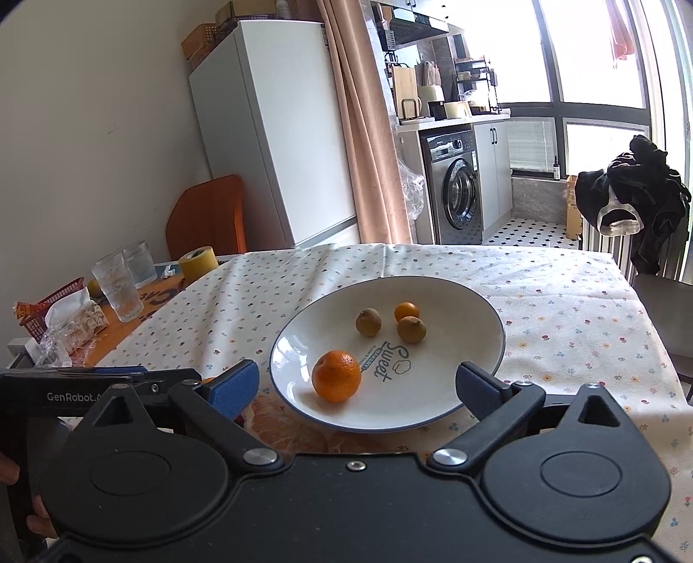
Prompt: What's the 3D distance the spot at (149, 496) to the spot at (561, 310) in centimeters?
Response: 36.7 centimeters

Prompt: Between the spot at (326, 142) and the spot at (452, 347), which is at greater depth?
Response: the spot at (326, 142)

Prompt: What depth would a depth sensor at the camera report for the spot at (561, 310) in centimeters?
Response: 29.9 centimeters

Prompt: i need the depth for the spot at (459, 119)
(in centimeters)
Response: 167.3 centimeters

